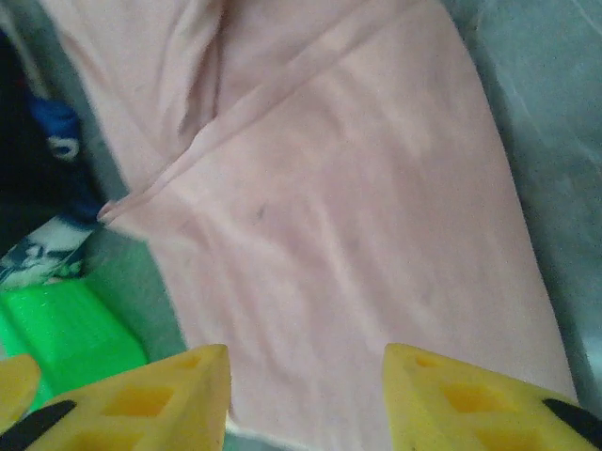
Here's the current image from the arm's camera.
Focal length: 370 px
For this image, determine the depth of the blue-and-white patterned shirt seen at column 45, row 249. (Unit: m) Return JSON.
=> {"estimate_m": 0.371}
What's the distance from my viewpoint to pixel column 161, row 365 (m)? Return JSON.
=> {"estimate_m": 0.078}
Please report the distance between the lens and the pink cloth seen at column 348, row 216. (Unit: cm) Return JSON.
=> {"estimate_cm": 15.9}
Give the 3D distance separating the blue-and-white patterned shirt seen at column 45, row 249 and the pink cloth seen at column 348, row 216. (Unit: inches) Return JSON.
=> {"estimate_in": 14.0}
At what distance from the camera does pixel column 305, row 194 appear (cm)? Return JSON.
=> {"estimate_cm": 16.7}
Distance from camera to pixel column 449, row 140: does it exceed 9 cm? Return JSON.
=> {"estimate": true}
